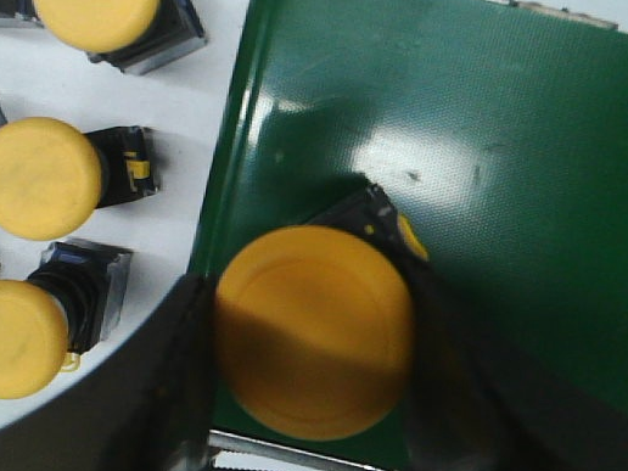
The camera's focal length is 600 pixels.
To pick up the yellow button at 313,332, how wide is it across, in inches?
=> 1.4 in.
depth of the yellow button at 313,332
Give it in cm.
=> 10.5 cm.
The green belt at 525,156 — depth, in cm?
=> 17.9 cm.
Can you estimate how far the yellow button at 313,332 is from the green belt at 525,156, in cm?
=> 10.4 cm.
